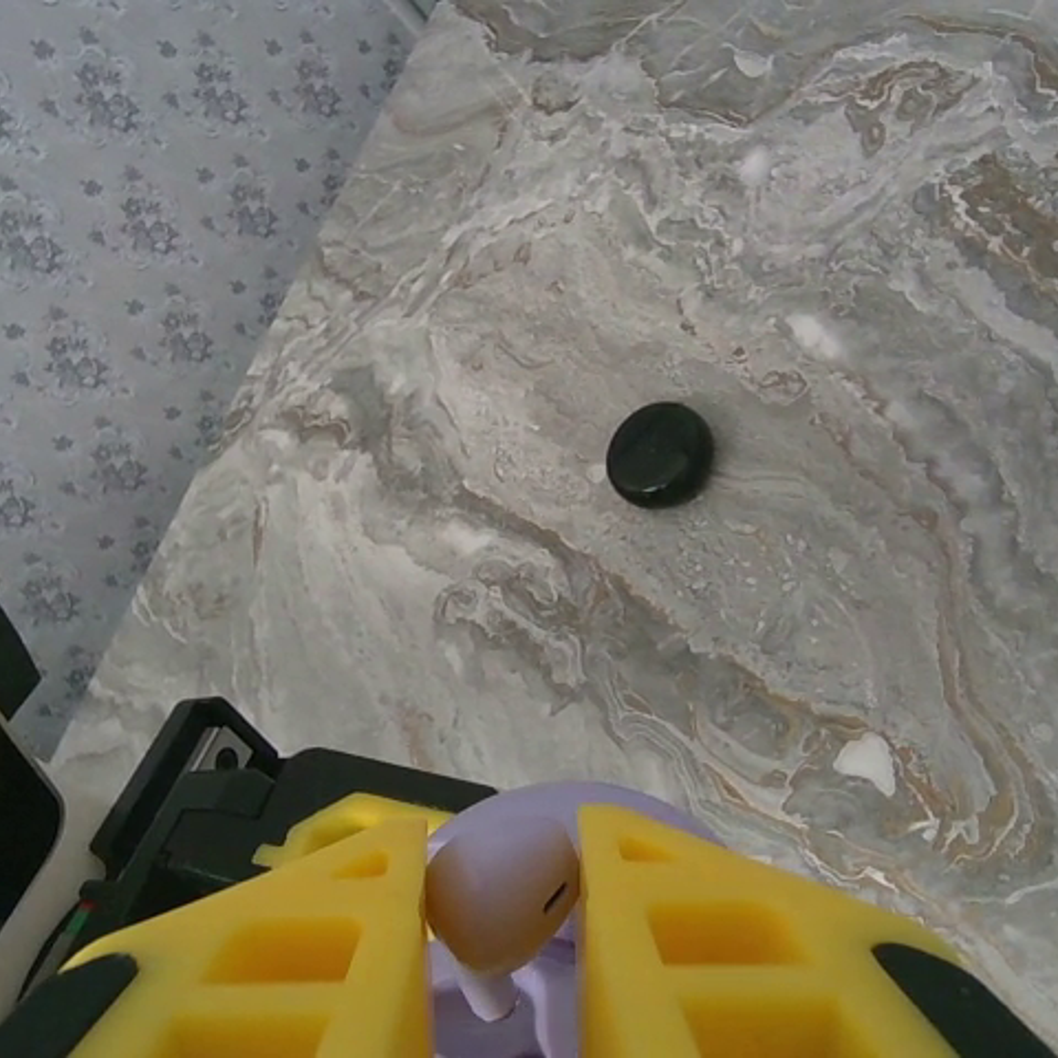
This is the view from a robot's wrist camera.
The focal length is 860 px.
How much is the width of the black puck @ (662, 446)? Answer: 47 millimeters
